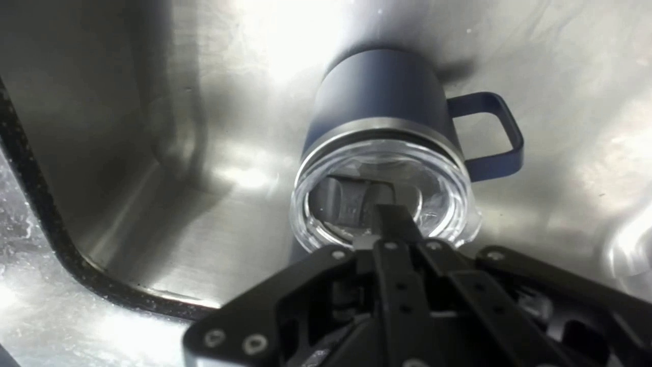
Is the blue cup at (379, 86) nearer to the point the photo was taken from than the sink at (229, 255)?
yes
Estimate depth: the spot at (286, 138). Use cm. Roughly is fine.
29 cm
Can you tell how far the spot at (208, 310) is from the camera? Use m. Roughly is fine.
0.23 m
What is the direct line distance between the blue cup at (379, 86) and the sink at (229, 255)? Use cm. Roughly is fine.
15 cm
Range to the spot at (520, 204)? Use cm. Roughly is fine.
31 cm
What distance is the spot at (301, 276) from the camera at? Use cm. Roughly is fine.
11 cm
